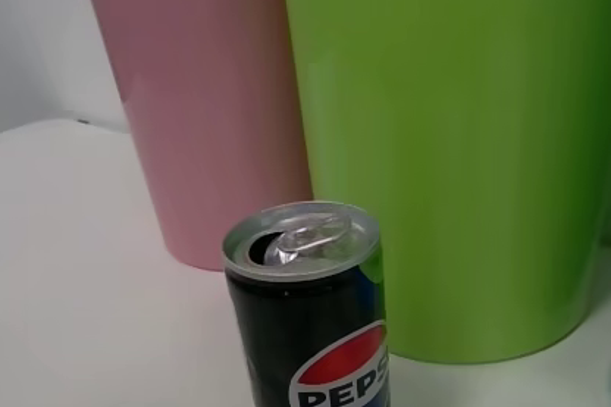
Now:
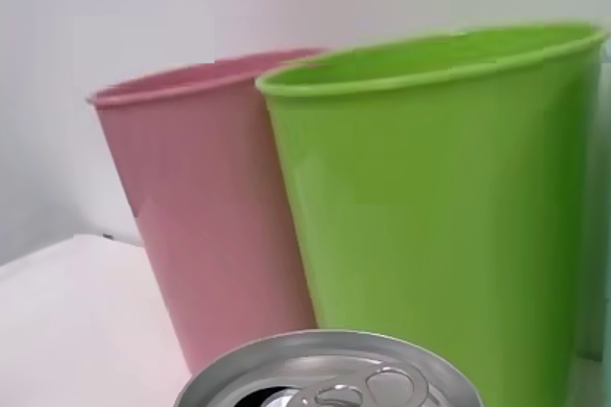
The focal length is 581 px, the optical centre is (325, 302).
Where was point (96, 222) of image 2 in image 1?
[71, 106]
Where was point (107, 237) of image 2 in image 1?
[83, 122]
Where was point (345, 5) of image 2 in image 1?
out of view
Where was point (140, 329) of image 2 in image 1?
[112, 204]
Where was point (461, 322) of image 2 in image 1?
[481, 137]
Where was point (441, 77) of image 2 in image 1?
out of view
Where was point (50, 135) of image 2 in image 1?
[23, 1]
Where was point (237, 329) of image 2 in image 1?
[216, 181]
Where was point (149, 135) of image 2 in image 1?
out of view
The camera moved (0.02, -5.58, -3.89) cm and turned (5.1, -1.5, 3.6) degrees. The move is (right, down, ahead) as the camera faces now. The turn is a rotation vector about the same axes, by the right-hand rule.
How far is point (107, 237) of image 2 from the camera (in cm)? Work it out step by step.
Same point in image 1: (83, 122)
Lens distortion: small
Without the rotation = (83, 122) rotated by (-5.1, 1.5, -3.6) degrees = (97, 193)
Disparity in y = 193 - 237 = -44 px
Pixels from centre = 193 - 302 = -109 px
Depth = (focal length · move down - pixels from centre · move ahead) / disparity = (581 · (-5.58) - (-109) · (-3.89)) / (-44) = (-3241.98 - 424.01) / (-44) = -3665.99 / (-44) = 83.3 cm
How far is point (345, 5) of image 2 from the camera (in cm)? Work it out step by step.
Same point in image 1: out of view, so can't triangulate
Depth by eye ≈ 40.4 cm
